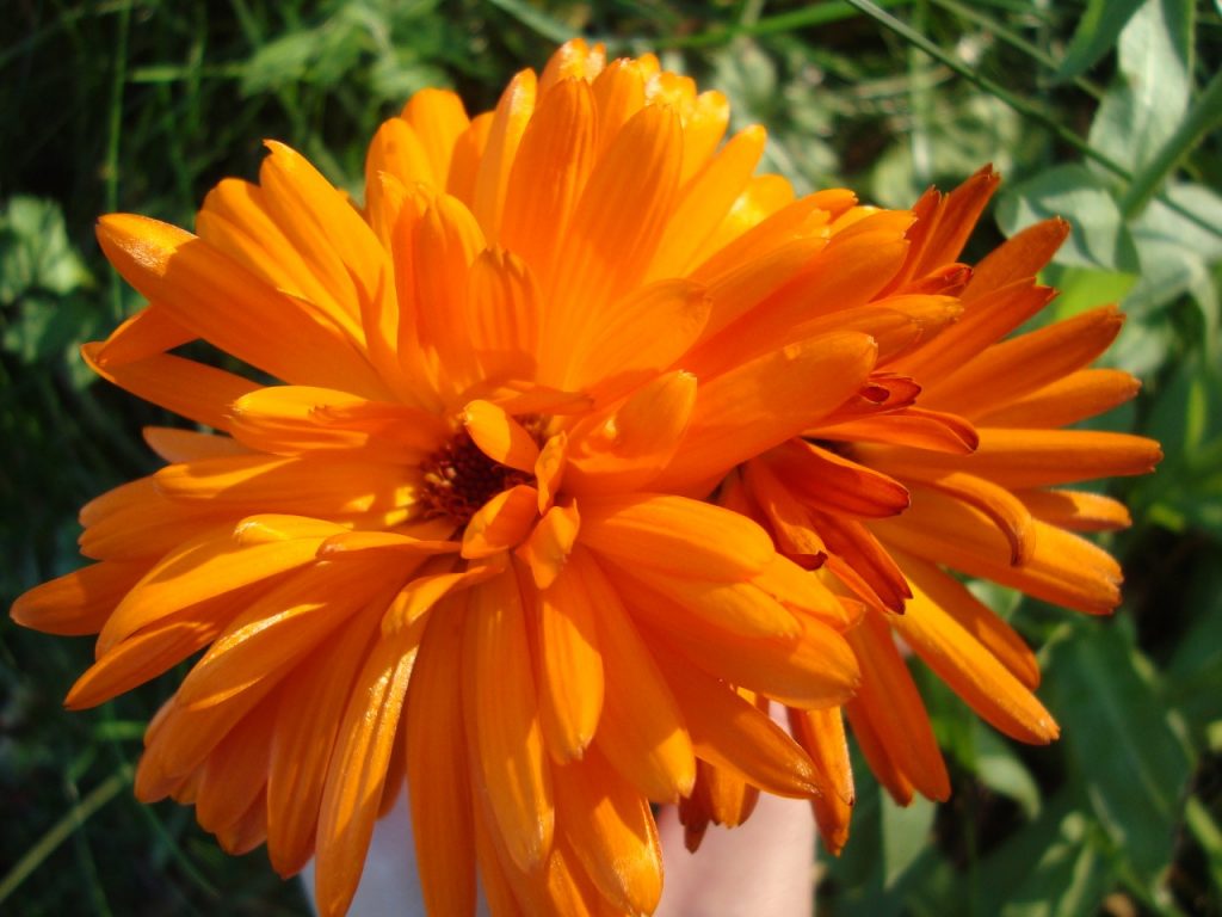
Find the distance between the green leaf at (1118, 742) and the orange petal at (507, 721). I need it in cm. 8.5 centimetres
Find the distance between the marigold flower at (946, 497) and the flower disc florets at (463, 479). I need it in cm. 3.9 centimetres
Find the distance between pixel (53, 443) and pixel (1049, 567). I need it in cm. 12.5 centimetres
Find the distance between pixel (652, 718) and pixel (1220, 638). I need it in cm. 9.3 centimetres
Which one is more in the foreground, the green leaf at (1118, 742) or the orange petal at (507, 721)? the orange petal
